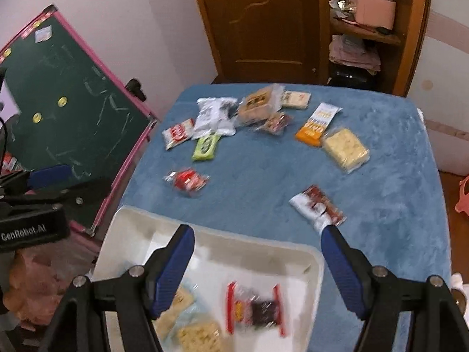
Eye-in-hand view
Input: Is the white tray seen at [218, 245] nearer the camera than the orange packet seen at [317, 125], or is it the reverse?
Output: white tray
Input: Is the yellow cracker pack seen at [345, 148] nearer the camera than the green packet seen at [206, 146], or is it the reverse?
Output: yellow cracker pack
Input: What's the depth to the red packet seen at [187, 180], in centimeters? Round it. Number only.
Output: 38
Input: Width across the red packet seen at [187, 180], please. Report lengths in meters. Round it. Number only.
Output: 0.05
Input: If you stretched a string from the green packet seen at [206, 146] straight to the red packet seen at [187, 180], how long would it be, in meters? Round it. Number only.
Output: 0.09
